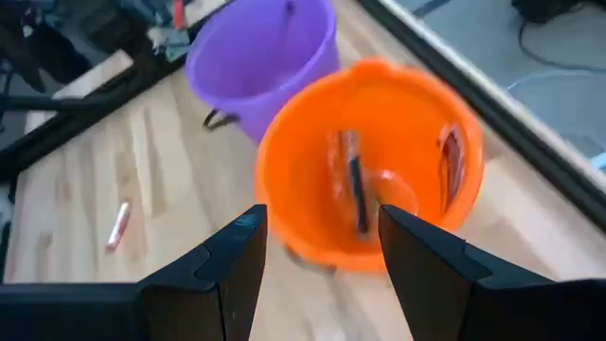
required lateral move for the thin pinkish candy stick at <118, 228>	Left
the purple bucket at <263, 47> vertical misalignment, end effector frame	6.2 centimetres up
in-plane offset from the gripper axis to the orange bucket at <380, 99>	5.9 centimetres right, then 1.6 centimetres up
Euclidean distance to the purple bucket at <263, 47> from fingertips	37.2 centimetres
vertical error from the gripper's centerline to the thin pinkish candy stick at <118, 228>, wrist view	18.7 centimetres down
